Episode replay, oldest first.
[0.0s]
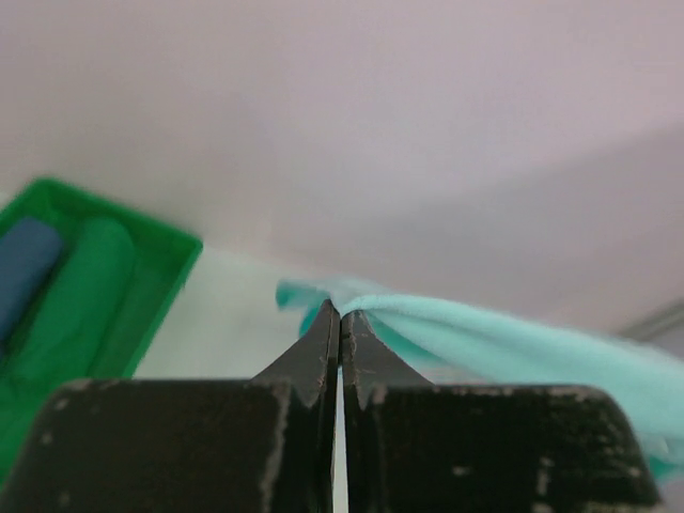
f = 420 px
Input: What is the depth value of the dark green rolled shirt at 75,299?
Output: About 511 mm.
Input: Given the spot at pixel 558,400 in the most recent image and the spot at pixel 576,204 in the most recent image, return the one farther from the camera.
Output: The spot at pixel 576,204 in the most recent image.
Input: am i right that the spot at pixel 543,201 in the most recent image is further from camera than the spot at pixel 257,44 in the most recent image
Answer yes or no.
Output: Yes.
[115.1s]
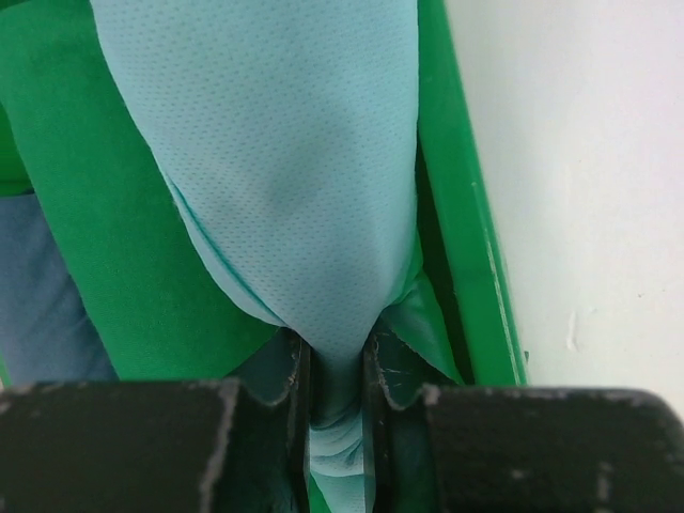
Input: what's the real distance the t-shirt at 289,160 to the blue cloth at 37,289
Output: About 156 mm.
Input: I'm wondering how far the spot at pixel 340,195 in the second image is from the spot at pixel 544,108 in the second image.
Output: About 87 mm.
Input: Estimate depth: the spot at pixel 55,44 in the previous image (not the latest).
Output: About 445 mm.
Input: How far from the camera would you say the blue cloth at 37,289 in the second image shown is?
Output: About 179 mm.
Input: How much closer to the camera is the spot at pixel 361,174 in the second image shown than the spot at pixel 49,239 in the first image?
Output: 451 mm.
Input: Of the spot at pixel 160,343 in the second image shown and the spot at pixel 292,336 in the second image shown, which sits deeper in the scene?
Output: The spot at pixel 160,343 in the second image shown.
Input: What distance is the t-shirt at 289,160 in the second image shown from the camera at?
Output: About 90 mm.
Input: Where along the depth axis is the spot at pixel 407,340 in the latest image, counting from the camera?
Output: About 124 mm.
